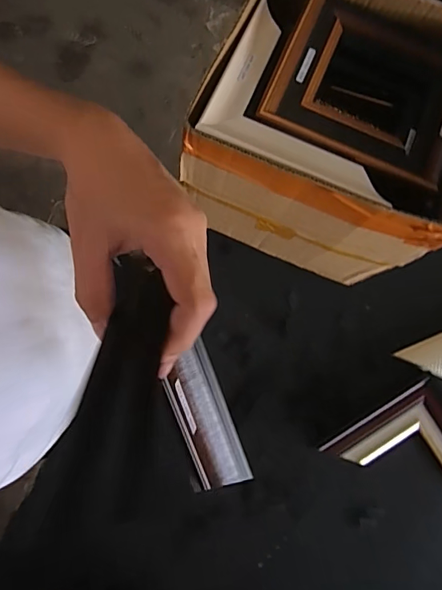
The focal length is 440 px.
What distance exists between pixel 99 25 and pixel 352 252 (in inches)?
59.02

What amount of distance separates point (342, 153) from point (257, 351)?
334 mm

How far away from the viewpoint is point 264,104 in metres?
0.432

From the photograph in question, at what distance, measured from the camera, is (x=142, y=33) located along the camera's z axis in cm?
149.7

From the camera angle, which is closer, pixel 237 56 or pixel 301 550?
pixel 237 56

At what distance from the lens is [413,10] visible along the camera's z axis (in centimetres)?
46.3

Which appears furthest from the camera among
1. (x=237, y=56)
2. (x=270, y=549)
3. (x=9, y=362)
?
(x=270, y=549)

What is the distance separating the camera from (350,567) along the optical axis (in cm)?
66.5

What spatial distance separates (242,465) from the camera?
38.2 cm

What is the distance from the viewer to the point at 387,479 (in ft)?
2.214

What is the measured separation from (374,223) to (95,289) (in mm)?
302

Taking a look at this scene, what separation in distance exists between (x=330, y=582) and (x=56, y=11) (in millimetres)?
1836

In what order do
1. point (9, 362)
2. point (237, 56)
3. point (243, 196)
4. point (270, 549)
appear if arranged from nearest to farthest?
point (9, 362) < point (237, 56) < point (243, 196) < point (270, 549)

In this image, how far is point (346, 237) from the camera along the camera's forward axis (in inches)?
19.69

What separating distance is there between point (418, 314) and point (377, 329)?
70 millimetres

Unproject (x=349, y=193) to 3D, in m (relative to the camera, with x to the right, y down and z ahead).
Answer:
(0.120, -0.100, 0.416)

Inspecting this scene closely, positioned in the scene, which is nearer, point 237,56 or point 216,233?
point 237,56

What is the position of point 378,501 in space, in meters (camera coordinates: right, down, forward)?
(0.206, 0.260, 0.676)

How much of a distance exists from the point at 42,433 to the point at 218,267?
1.061ft

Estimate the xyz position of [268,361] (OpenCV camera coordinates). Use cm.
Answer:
(6.5, 8.4, 67.9)

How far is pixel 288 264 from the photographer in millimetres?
690

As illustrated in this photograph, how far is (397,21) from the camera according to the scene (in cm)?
48.0
